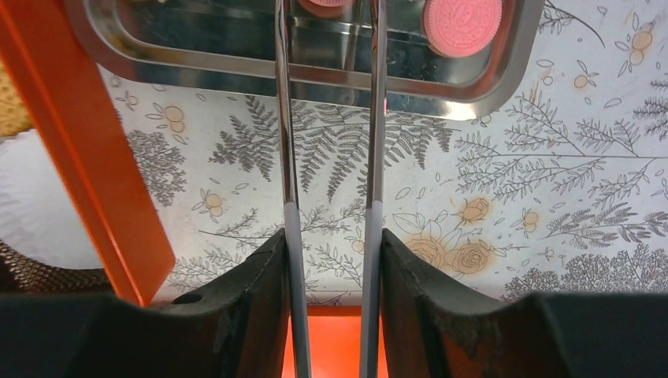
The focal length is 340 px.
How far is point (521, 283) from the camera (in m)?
0.268
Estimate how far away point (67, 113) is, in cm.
16.5
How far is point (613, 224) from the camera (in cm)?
25.6
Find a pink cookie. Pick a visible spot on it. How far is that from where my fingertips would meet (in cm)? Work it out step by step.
Where the fingertips would meet: pixel (335, 234), depth: about 14.9 cm
Pink cookie: pixel (460, 21), depth: about 19.6 cm
Forward = object depth - fingertip depth = 19.6 - 14.9 = 4.7 cm
Right of the fingertips: about 7.2 cm
Down from the fingertips: about -11.7 cm
Straight-line distance = sqrt(forward^2 + right^2 + down^2) = sqrt(4.7^2 + 7.2^2 + (-11.7)^2) = 14.5 cm
